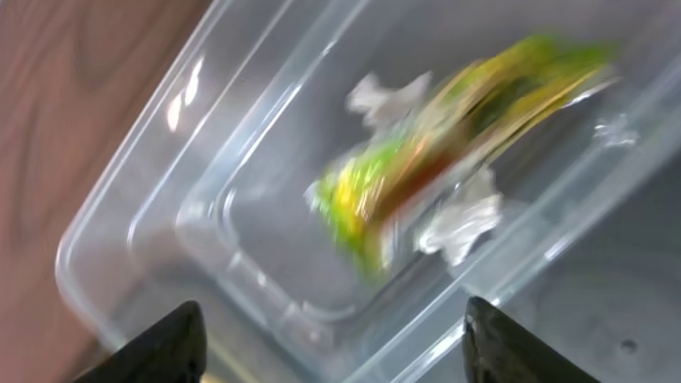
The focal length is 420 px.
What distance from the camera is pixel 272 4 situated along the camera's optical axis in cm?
23.6

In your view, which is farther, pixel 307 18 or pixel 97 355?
pixel 97 355

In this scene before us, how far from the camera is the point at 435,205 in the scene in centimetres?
18.5

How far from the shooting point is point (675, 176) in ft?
0.67

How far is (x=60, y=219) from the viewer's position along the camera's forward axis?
0.965 feet

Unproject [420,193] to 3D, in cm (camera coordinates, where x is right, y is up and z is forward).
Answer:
(3.3, -0.1, 17.9)

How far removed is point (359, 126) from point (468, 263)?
9.5 cm

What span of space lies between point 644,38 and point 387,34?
0.394ft

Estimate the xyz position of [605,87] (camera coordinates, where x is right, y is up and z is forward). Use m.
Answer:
(0.127, 0.050, 0.204)

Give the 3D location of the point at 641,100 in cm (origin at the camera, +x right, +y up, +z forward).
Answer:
(14.3, 4.3, 20.2)

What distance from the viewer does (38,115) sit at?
0.939 feet

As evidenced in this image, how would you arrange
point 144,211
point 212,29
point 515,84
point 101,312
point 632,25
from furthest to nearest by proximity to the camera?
point 101,312, point 144,211, point 212,29, point 632,25, point 515,84

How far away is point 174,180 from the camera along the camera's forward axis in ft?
0.87

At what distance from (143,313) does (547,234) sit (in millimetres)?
255

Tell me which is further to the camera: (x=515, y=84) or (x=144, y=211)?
(x=144, y=211)

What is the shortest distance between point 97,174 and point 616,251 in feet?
1.03

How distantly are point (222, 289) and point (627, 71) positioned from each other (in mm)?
250

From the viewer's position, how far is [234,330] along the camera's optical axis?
10.55 inches

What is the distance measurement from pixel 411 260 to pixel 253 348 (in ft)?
0.39

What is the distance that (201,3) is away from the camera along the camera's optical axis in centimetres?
24.7

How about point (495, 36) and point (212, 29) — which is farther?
point (212, 29)

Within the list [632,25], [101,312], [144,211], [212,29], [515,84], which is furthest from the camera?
[101,312]

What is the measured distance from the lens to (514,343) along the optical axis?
7.5 cm
